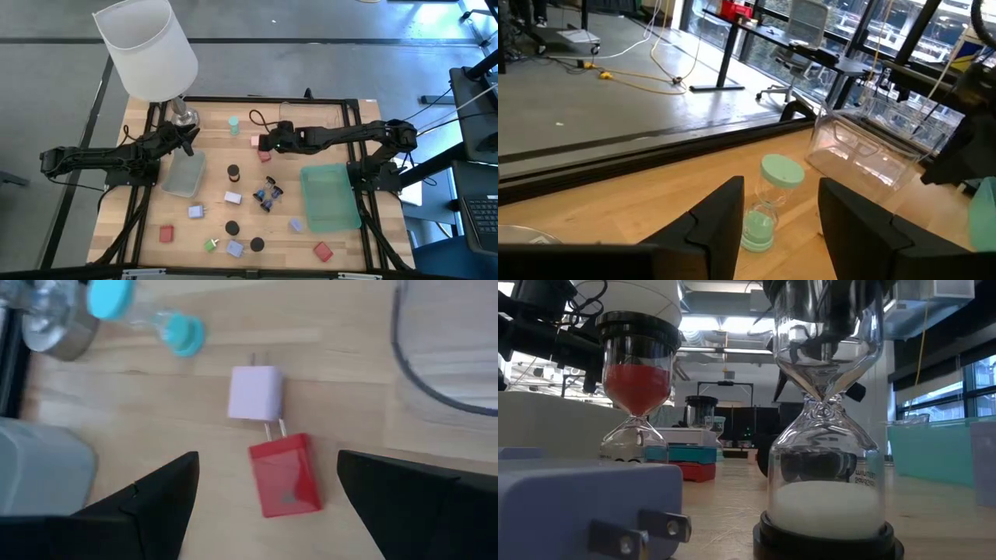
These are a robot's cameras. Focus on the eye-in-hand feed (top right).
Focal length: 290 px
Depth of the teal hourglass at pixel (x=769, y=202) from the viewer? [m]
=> 0.285 m
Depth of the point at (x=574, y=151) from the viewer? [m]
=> 1.634 m
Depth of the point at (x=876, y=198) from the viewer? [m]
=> 0.460 m
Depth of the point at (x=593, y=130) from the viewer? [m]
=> 1.874 m
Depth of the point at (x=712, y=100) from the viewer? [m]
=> 2.861 m
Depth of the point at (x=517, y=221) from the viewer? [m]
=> 0.259 m
